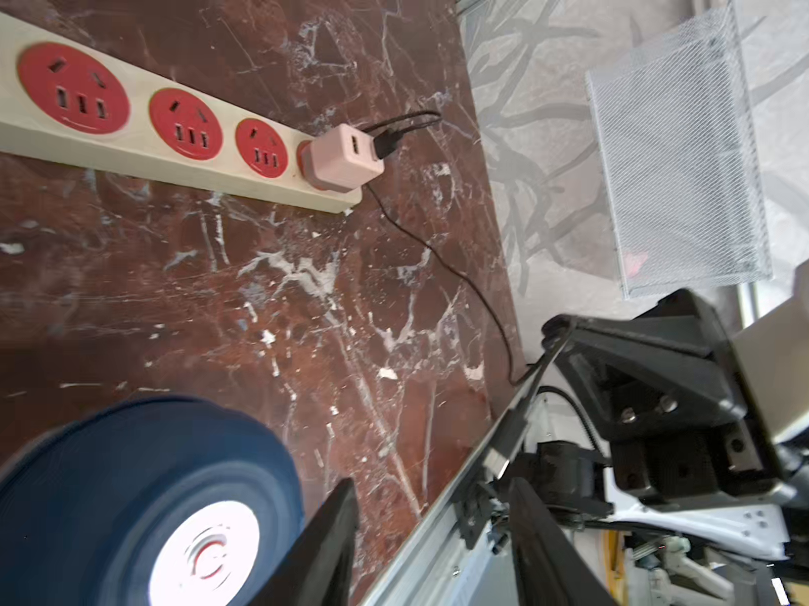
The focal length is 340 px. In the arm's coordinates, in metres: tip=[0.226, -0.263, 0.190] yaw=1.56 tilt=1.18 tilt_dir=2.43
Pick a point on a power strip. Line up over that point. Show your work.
Power strip: at (46, 99)
Going straight down, the gripper lands at: (283, 473)
Error right in the picture ≈ -0.085 m
Error up in the picture ≈ 0.143 m
Picture right, in the arm's axes = (cos(yaw), sin(yaw)) = (cos(1.56), sin(1.56)) = (0.011, 1.000)
Picture up, in the arm's axes = (-sin(yaw), cos(yaw)) = (-1.000, 0.011)
Move = error right × picture right + error up × picture up = -0.085 × (0.011, 1.000) + 0.143 × (-1.000, 0.011) = (-0.144, -0.083) m
New position = tip + move = (0.226, -0.263) + (-0.144, -0.083) = (0.082, -0.346) m
Distance to move = √((-0.144)² + (-0.083)²) = 0.166 m
Already lined up (within 0.02 m)? 0.166 ≥ 0.02, so no
